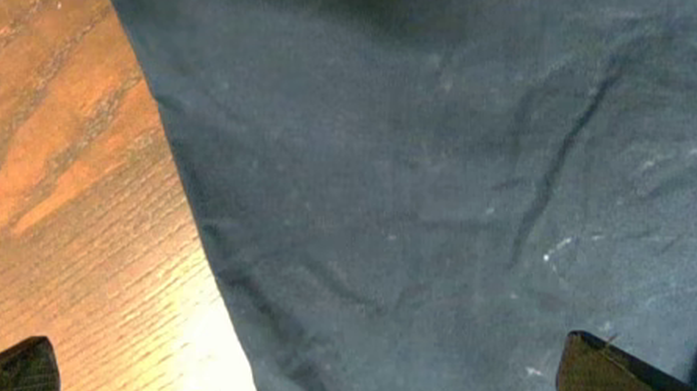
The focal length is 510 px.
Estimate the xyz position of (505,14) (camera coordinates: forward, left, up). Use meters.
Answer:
(0.163, -0.049, 0.057)

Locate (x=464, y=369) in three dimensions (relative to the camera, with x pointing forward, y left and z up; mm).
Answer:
(219, -48, -73)

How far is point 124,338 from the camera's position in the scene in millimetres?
215

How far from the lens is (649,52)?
0.525 feet

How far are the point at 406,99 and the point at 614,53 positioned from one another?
0.211 feet

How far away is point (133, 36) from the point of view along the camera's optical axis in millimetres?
180

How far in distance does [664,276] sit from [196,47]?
18.4 centimetres

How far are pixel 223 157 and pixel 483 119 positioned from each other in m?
0.096

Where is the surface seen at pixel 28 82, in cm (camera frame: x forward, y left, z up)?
(18.3, 12.3, 4.4)

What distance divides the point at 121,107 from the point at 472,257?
0.479 ft

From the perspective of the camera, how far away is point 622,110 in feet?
0.548

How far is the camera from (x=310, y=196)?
0.199 meters

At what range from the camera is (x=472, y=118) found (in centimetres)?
17.7

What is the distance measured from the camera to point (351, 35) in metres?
0.173

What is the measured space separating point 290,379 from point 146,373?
0.065 metres

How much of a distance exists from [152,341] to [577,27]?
0.201 metres

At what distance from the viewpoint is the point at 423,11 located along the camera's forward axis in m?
0.167

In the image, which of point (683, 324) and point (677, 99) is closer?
point (677, 99)

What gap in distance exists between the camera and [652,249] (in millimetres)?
183

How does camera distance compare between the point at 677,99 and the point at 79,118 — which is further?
the point at 79,118
